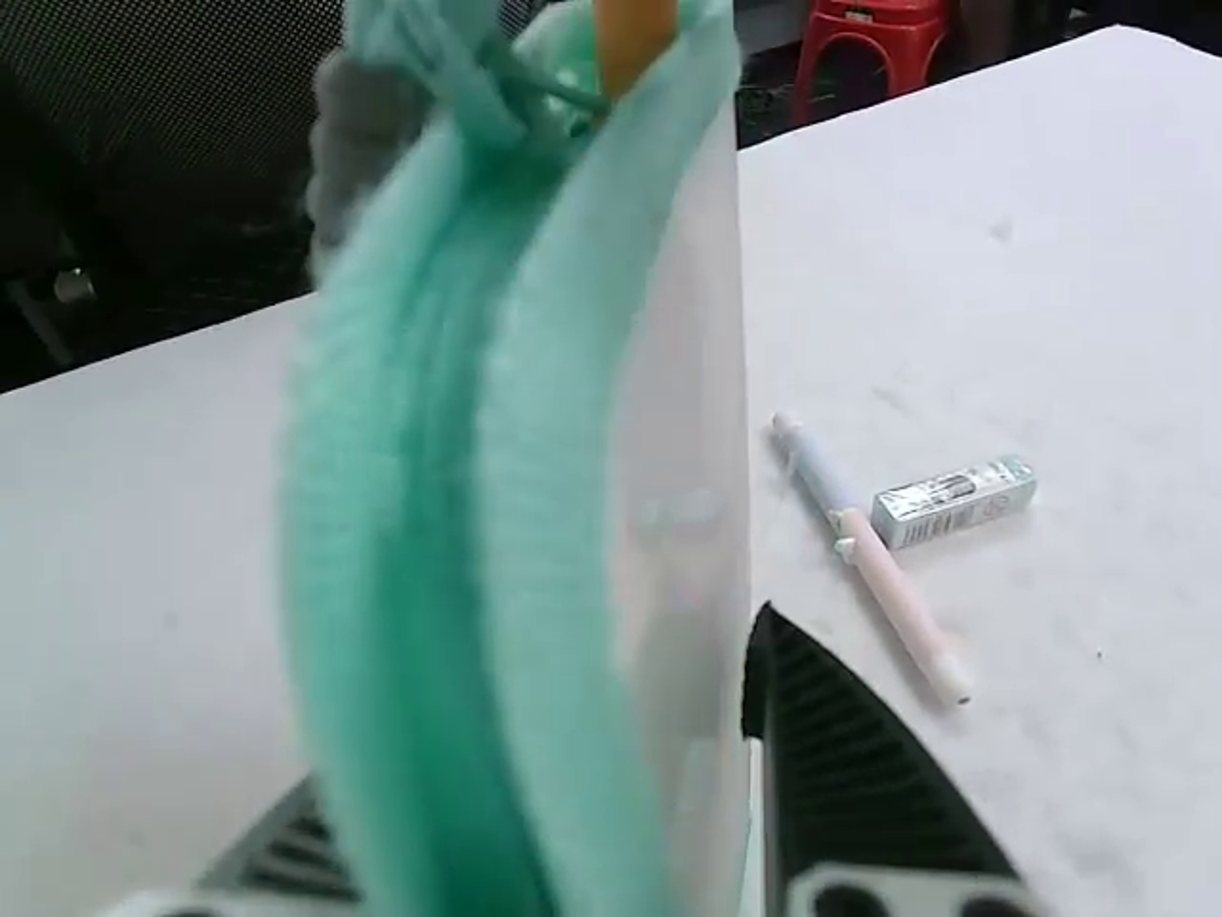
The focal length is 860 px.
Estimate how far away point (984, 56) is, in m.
1.759
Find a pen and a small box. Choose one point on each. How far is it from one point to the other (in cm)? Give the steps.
Pen: at (860, 545), depth ~ 30.8 cm
Small box: at (923, 511), depth ~ 31.0 cm
Difference across the image ~ 2.6 cm
Depth difference = 31.0 - 30.8 = 0.2 cm
Straight-line distance = sqrt(difference across the image**2 + depth difference**2) = sqrt(2.6**2 + 0.2**2) = 2.6 cm
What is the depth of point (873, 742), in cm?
15.0
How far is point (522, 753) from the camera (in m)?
0.112
